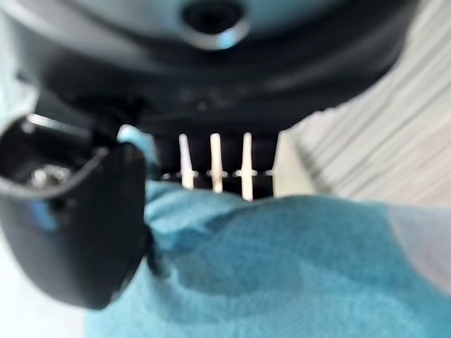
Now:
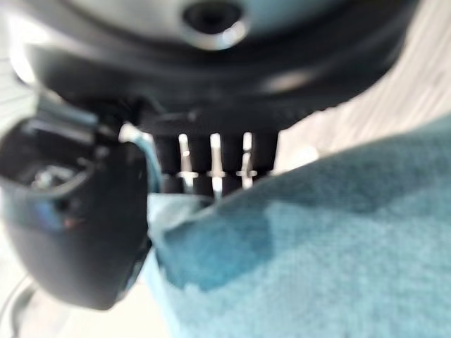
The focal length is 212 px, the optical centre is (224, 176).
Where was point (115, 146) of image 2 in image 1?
on the gripper
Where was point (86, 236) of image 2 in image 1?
on the gripper
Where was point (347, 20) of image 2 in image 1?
on the gripper
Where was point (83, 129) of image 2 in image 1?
moved
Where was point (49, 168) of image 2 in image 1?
moved
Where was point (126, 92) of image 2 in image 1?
on the gripper
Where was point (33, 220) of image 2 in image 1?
moved
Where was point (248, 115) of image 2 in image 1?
on the gripper
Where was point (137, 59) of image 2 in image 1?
on the gripper
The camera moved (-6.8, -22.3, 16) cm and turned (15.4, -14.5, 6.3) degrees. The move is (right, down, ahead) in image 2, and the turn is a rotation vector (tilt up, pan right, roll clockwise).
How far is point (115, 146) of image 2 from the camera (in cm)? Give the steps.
Same point in image 1: it moves with the camera, so can't triangulate
Depth by eye ≈ 7.1 cm
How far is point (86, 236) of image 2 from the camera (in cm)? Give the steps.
Same point in image 1: it moves with the camera, so can't triangulate
Depth by eye ≈ 7.1 cm
